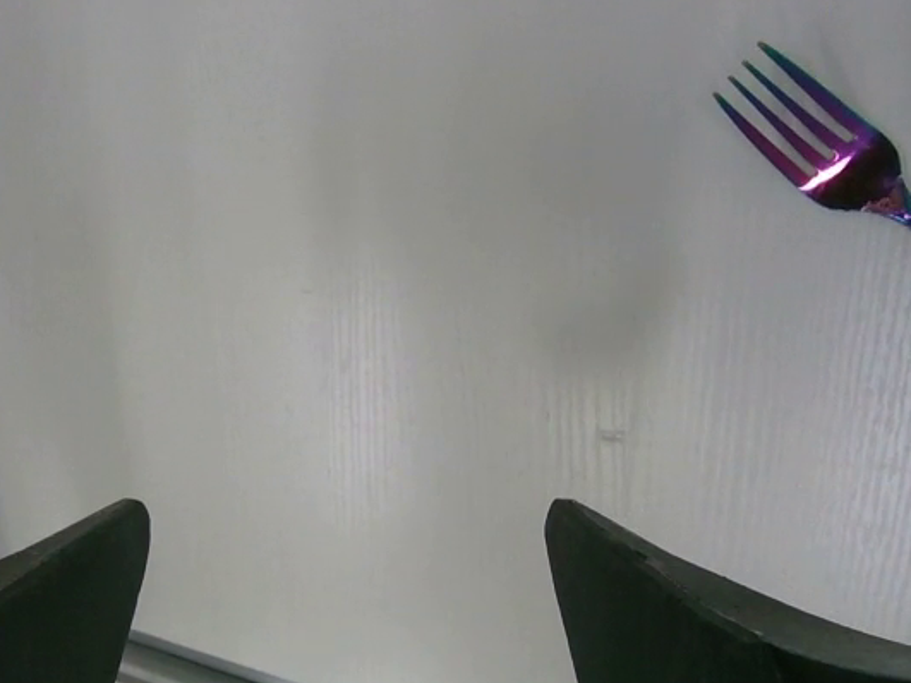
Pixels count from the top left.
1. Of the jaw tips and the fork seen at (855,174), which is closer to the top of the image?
the fork seen at (855,174)
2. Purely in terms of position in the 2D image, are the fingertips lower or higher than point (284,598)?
higher
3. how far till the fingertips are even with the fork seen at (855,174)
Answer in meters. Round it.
around 0.13 m
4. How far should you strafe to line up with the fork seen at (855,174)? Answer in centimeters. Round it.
right 17 cm
